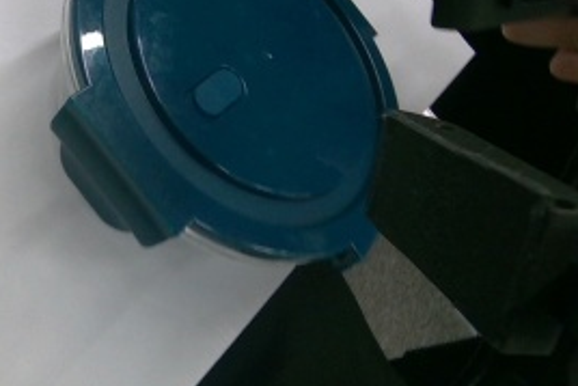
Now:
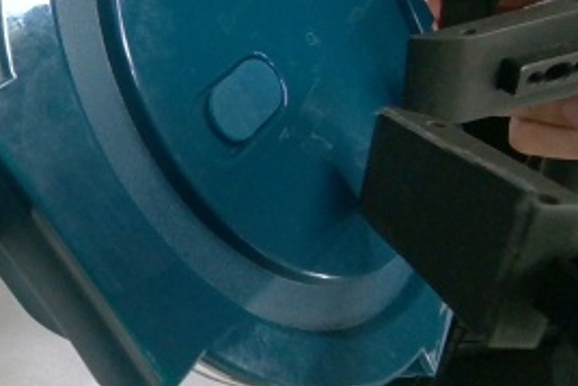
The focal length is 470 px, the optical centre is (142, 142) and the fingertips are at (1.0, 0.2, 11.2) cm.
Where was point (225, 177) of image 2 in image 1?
[206, 134]
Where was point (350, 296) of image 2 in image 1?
[299, 208]
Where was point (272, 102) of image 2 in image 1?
[235, 93]
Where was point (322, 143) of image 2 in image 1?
[275, 113]
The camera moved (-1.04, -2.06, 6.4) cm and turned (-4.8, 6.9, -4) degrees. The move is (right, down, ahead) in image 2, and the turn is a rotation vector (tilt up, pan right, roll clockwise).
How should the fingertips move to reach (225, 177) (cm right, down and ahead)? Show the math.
Same point in image 1: (206, 134)
Lens distortion: small
Without the rotation = (206, 134) rotated by (4.8, -6.9, 4) degrees = (151, 97)
Shift in y = 97 - 177 = -80 px
Pixels from centre = 97 - 142 = -45 px
Depth = (focal length × move down - pixels from centre × move ahead) / shift = (470 × (-2.06) - (-45) × 6.4) / (-80) = (-968.2 - (-288)) / (-80) = -680.2 / (-80) = 8.5 cm
Right of the camera = (x - centre x) × depth / focal length = (225 - 142) × 8.5 / 470 = 1.5 cm
Down from the camera = (y - centre y) × depth / focal length = (177 - 142) × 8.5 / 470 = 0.6 cm
From the fingertips = (right, down, depth) - fingertips = (1.5, 0.6, 8.5) - (1.0, 0.2, 11.2) = (0.5, 0.4, -2.7) cm
Between the fingers? maybe
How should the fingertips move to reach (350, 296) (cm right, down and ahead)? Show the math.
Same point in image 1: (299, 208)
Lens distortion: small
Without the rotation = (299, 208) rotated by (4.8, -6.9, 4) degrees = (234, 175)
Shift in y = 175 - 296 = -121 px
Pixels from centre = 175 - 142 = 33 px
Depth = (focal length × move down - pixels from centre × move ahead) / shift = (470 × (-2.06) - 33 × 6.4) / (-121) = (-968.2 - 211.2) / (-121) = -1179.4 / (-121) = 9.7 cm
Right of the camera = (x - centre x) × depth / focal length = (350 - 142) × 9.7 / 470 = 4.3 cm
Down from the camera = (y - centre y) × depth / focal length = (296 - 142) × 9.7 / 470 = 3.2 cm
From the fingertips = (right, down, depth) - fingertips = (4.3, 3.2, 9.7) - (1.0, 0.2, 11.2) = (3.3, 3.0, -1.5) cm
Between the fingers? no
